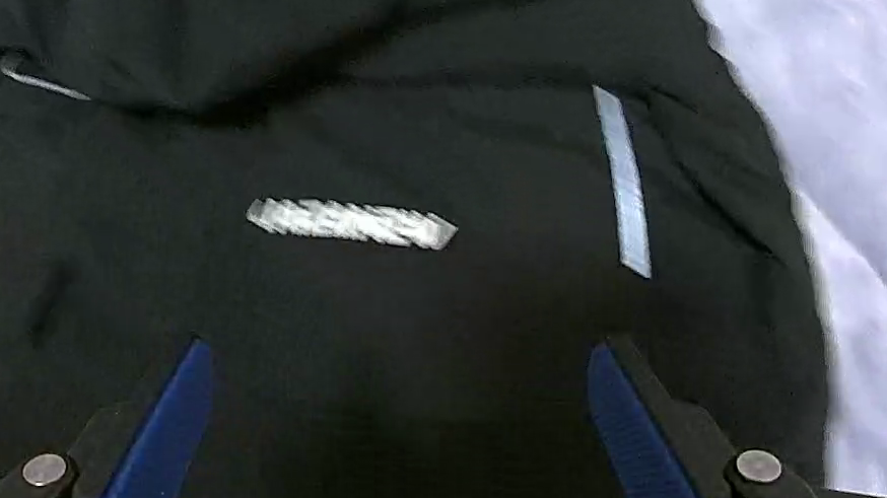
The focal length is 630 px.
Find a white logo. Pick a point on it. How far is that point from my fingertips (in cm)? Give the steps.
Where the fingertips would meet: pixel (401, 356), depth ≈ 12.9 cm
White logo: pixel (386, 225), depth ≈ 22.9 cm
Ahead = object depth − fingertip depth = 22.9 − 12.9 = 10.0 cm
Right of the fingertips ≈ -0.5 cm
Down from the fingertips ≈ -2.1 cm
Straight-line distance = √(ahead² + right² + down²) = √(10.0² + (-0.5)² + (-2.1)²) = 10.2 cm
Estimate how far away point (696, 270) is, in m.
0.198
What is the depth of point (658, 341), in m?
0.191
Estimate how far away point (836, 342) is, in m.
0.196
